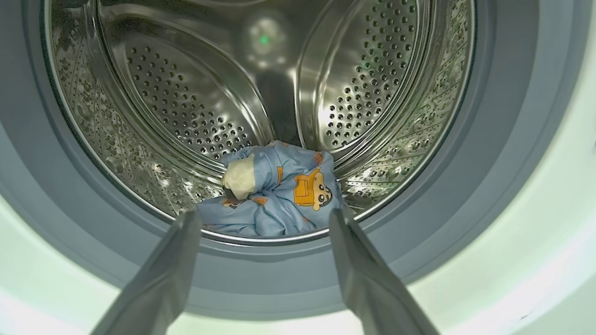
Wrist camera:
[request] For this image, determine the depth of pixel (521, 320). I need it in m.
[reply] roughly 0.235 meters
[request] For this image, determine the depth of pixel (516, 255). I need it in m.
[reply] roughly 0.227 meters
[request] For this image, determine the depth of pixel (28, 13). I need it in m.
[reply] roughly 0.172 meters
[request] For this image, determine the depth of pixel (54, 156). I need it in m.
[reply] roughly 0.199 meters
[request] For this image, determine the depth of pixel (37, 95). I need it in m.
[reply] roughly 0.188 meters
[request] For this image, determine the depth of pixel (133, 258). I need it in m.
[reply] roughly 0.213 meters
